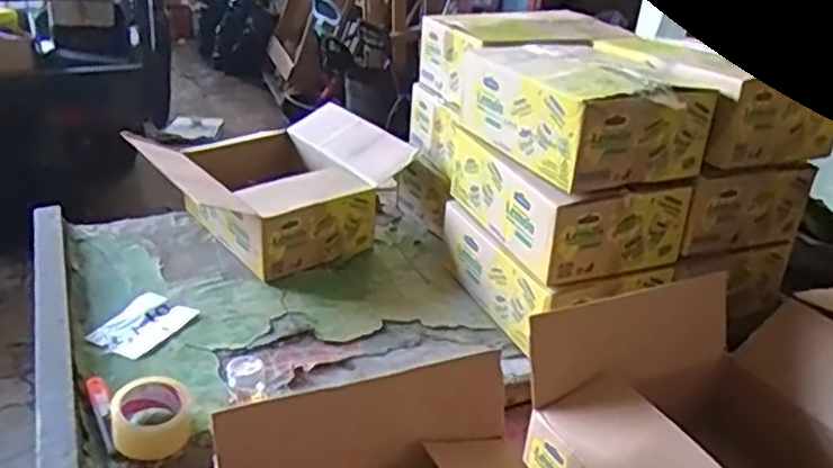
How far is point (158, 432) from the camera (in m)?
0.93
